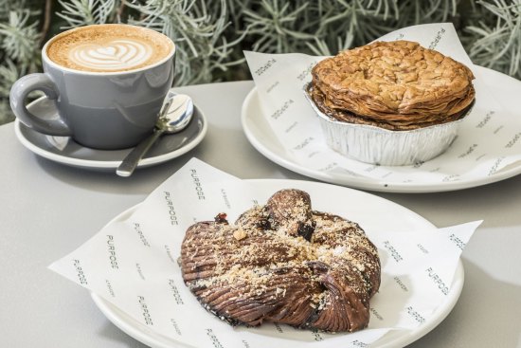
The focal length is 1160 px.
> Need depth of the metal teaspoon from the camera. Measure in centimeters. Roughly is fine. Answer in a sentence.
The depth is 92 centimeters.
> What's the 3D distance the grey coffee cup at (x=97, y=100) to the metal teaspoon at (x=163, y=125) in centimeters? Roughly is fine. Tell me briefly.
Approximately 7 centimeters.
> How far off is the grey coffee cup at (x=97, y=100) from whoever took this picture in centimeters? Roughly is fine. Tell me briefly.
Around 87 centimeters.
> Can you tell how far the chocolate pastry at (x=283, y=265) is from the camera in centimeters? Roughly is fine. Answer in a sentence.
I'd estimate 71 centimeters.
